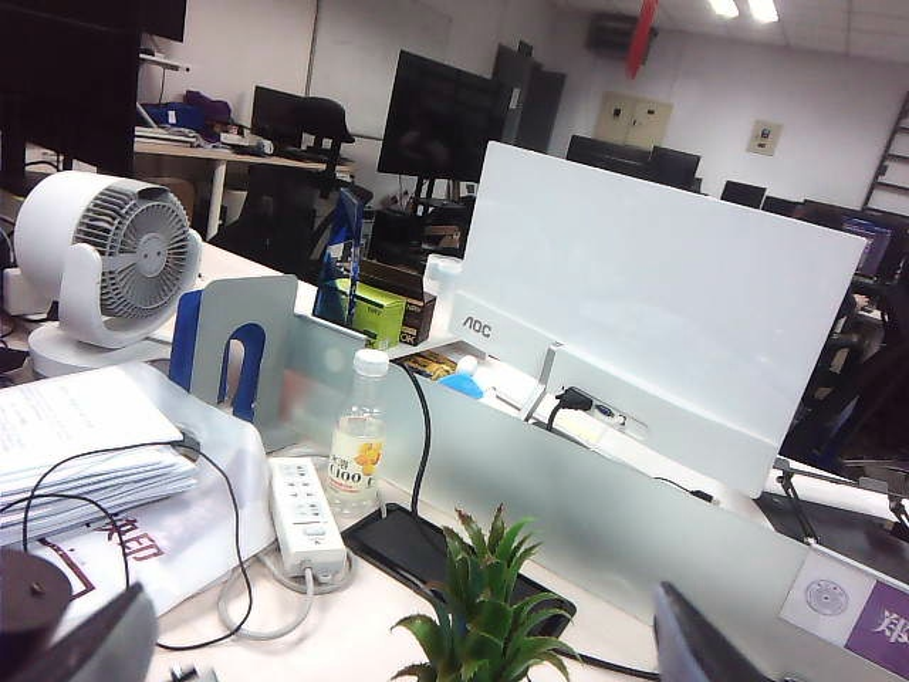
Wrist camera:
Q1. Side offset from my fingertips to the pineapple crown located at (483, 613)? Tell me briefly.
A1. Probably 16 mm to the right.

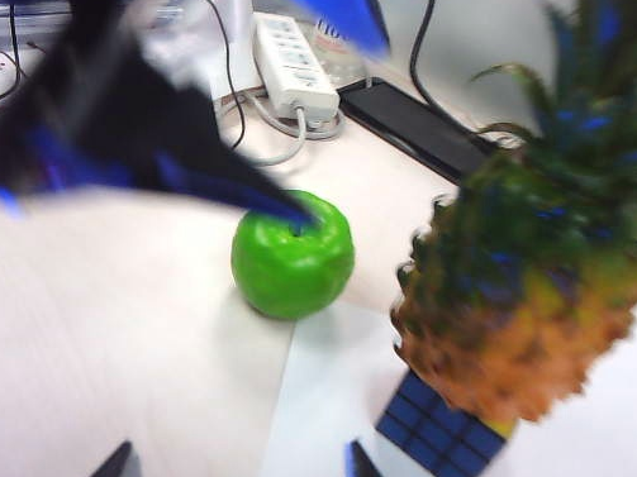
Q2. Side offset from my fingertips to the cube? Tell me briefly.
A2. Probably 81 mm to the right.

